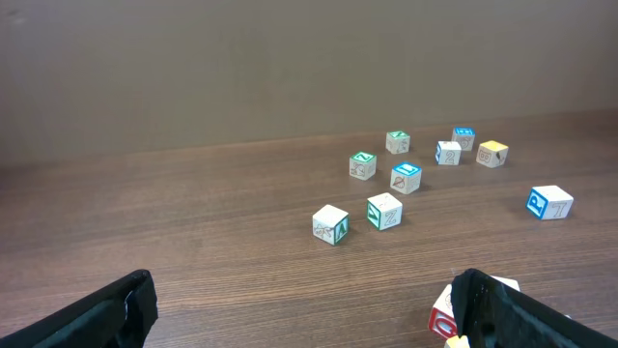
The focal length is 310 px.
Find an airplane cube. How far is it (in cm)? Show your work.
Position in the image: (407, 173)
Edge pixels: (391, 175), (420, 180)
Size in the image = √((420 - 391)² + (180 - 175)²) = 29 px
Real size ≈ 4.1 cm
Depth = focal length × real size / size in the image = 310 × 4.1 / 29 = 43.8 cm
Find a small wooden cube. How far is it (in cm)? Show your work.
Position in the image: (492, 153)
Edge pixels: (478, 149), (505, 158)
Size in the image = √((505 - 478)² + (158 - 149)²) = 28 px
Real size ≈ 4.1 cm
Depth = focal length × real size / size in the image = 310 × 4.1 / 28 = 45.4 cm
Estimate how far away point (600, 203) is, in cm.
39.4
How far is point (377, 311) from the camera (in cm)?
27.5
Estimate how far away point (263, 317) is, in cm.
27.6
